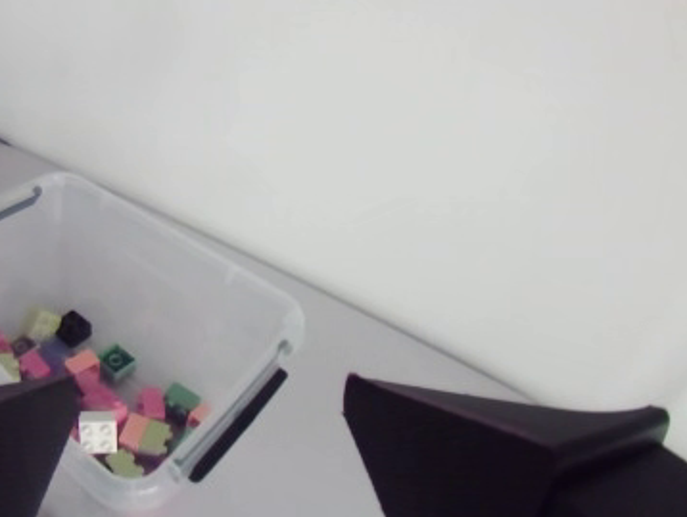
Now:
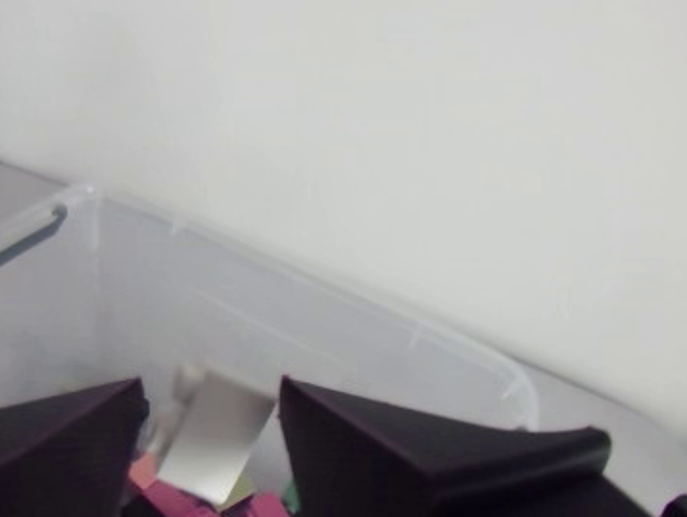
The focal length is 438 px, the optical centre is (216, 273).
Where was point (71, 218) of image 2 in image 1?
[44, 195]
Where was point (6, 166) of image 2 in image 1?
[16, 149]
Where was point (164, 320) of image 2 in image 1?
[97, 263]
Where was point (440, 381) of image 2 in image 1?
[246, 309]
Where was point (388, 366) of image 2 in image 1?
[216, 296]
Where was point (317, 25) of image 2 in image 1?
[245, 56]
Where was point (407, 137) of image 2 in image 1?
[311, 145]
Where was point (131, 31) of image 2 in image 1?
[113, 52]
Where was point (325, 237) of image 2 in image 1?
[251, 220]
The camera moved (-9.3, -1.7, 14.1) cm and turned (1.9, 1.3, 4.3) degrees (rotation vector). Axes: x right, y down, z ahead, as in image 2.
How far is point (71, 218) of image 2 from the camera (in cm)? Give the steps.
Match in image 1: (44, 195)
Lens distortion: too large to triangulate
Depth ≈ 25.4 cm
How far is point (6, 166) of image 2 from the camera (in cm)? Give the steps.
Match in image 1: (16, 149)
Lens distortion: too large to triangulate
Depth ≈ 66.4 cm
